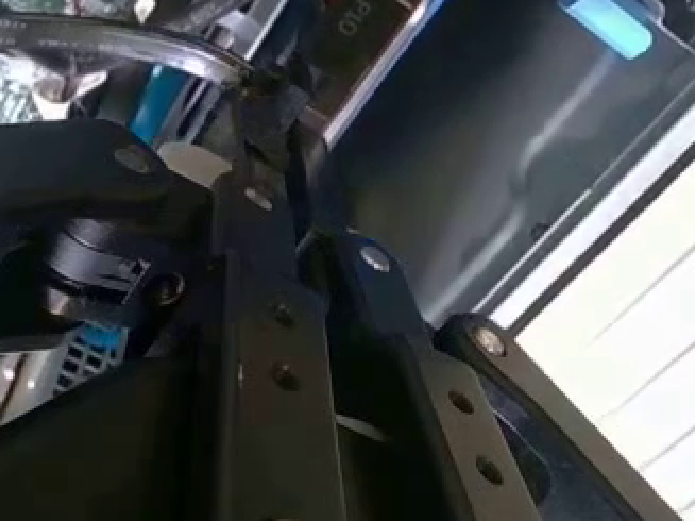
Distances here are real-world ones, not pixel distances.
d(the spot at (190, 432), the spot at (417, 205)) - 0.156 m
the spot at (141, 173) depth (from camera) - 0.107 m
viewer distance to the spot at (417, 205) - 0.229 m
